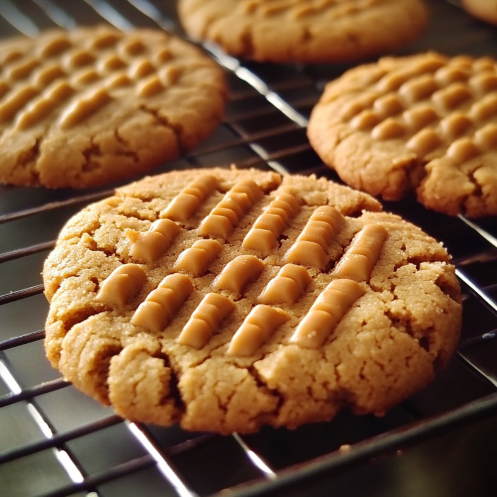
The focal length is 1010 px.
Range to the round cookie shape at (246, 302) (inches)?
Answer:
Approx. 7.0 in
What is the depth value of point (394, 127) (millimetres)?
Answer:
Approx. 220 mm
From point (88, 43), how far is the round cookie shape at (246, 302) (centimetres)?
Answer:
Approx. 11.0 cm
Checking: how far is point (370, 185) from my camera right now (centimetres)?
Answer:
Approx. 21.6 cm
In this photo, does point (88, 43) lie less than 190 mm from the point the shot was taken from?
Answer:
No
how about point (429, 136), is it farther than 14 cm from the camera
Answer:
Yes
